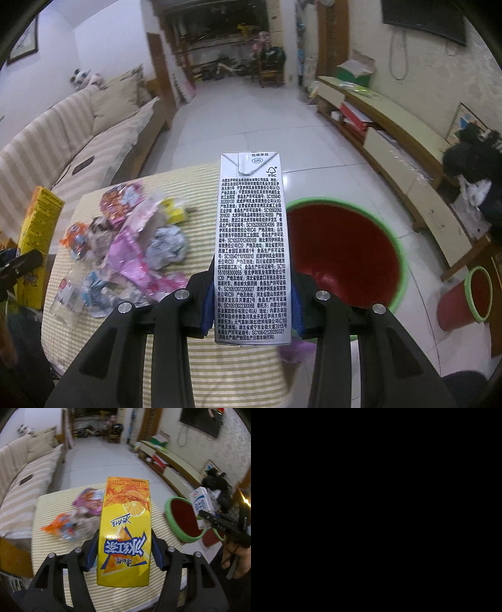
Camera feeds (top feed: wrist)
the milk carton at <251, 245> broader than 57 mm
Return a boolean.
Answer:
False
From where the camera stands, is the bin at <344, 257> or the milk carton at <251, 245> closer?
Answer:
milk carton
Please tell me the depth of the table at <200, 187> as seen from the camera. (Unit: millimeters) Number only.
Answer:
418
